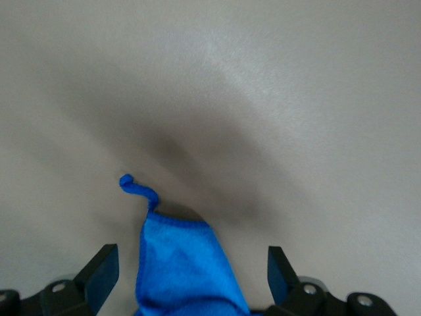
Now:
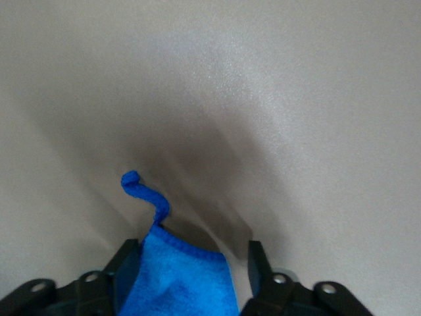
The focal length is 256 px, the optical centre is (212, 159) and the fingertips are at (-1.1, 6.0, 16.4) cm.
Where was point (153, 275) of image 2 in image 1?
[158, 248]
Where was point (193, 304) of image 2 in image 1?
[193, 263]
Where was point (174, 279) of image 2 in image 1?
[174, 247]
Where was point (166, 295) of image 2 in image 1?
[171, 261]
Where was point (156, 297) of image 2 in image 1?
[164, 263]
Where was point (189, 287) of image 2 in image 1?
[187, 252]
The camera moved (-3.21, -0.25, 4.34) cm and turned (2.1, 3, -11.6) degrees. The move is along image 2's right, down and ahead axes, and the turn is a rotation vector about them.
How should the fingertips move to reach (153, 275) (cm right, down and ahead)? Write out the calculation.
Same point in image 1: (158, 248)
Lens distortion: small
Corrected for the turn = (158, 248) rotated by (-2.1, -3, 11.6) degrees = (125, 245)
Disparity in y = 245 - 275 = -30 px
Pixels from centre = 245 - 159 = 86 px
Depth = (focal length × move down - pixels from centre × move ahead) / disparity = (256 × (-0.25) - 86 × 4.34) / (-30) = (-64 - 373.24) / (-30) = -437.24 / (-30) = 14.6 cm
Right of the camera = (x - centre x) × depth / focal length = (153 - 212) × 14.6 / 256 = -3.4 cm
Down from the camera = (y - centre y) × depth / focal length = (275 - 159) × 14.6 / 256 = 6.6 cm
From the fingertips = (right, down, depth) - fingertips = (-3.4, 6.6, 14.6) - (-1.1, 6.0, 16.4) = (-2.3, 0.6, -1.8) cm
Is that point where the fingertips would close? maybe
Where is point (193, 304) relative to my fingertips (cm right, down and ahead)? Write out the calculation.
Same point in image 1: (193, 263)
Lens distortion: small
Corrected for the turn = (193, 263) rotated by (-2.1, -3, 11.6) degrees = (157, 267)
Disparity in y = 267 - 304 = -37 px
Pixels from centre = 267 - 159 = 108 px
Depth = (focal length × move down - pixels from centre × move ahead) / disparity = (256 × (-0.25) - 108 × 4.34) / (-37) = (-64 - 468.72) / (-37) = -532.72 / (-37) = 14.4 cm
Right of the camera = (x - centre x) × depth / focal length = (193 - 212) × 14.4 / 256 = -1.1 cm
Down from the camera = (y - centre y) × depth / focal length = (304 - 159) × 14.4 / 256 = 8.2 cm
From the fingertips = (right, down, depth) - fingertips = (-1.1, 8.2, 14.4) - (-1.1, 6.0, 16.4) = (0.0, 2.2, -2.0) cm
Is that point where the fingertips would close? no
